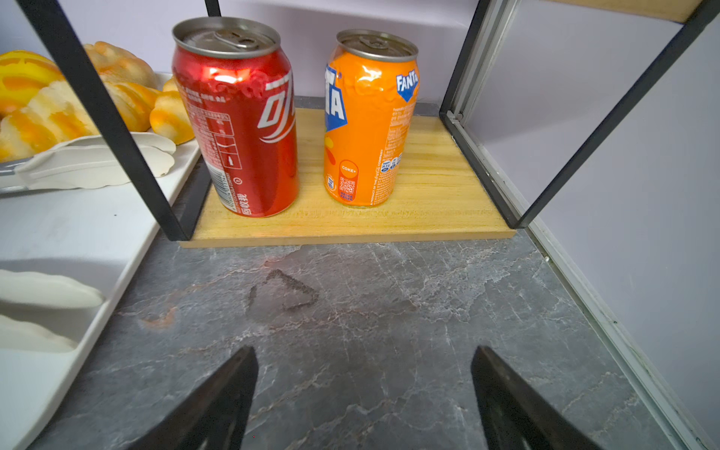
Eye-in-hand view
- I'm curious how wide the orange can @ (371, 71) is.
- 5.9cm
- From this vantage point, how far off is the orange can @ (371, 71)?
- 14.9cm
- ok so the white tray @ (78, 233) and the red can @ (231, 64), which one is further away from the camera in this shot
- The white tray
